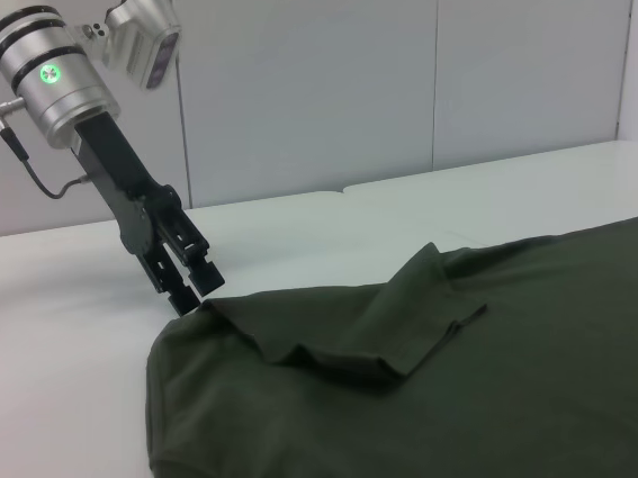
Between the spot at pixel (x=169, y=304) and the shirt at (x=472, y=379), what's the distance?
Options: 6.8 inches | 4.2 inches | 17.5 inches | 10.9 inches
10.9 inches
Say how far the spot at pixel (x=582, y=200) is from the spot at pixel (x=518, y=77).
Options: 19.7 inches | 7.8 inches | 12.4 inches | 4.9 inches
12.4 inches
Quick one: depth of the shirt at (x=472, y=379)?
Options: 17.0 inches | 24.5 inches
17.0 inches
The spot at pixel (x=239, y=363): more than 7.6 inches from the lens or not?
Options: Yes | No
Yes
